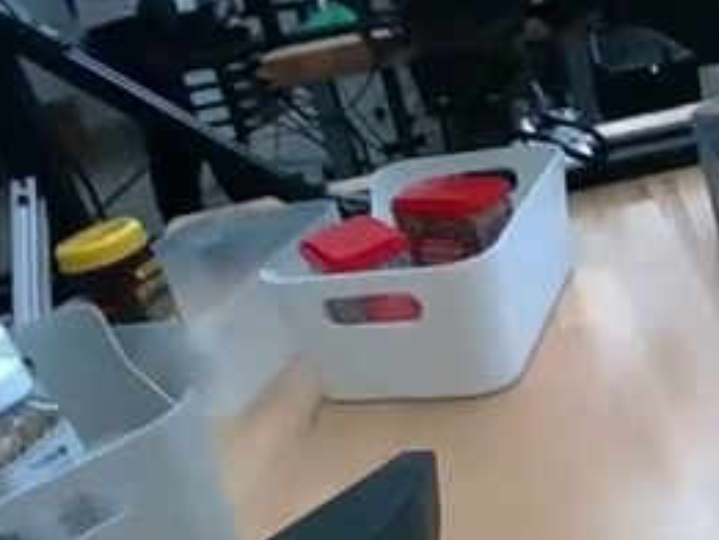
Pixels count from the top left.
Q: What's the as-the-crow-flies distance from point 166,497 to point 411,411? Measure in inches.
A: Approx. 5.8 inches
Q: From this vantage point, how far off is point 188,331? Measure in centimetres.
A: Approx. 53.6 centimetres
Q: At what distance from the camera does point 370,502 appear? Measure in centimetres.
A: Approx. 8.9 centimetres
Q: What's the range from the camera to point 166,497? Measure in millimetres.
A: Approx. 394 millimetres
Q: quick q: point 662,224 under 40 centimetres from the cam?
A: No
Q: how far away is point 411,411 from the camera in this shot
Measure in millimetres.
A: Approx. 494 millimetres
